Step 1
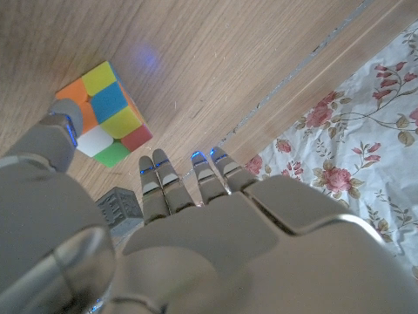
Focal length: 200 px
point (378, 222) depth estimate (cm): 46.9
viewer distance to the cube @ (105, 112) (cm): 12.6
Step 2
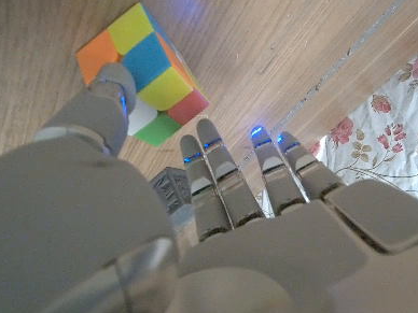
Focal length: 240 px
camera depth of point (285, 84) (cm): 29.1
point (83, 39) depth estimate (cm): 15.4
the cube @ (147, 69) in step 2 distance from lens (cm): 12.6
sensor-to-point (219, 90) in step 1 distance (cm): 26.5
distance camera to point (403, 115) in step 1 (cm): 46.4
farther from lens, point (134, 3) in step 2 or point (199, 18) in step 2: point (199, 18) in step 2
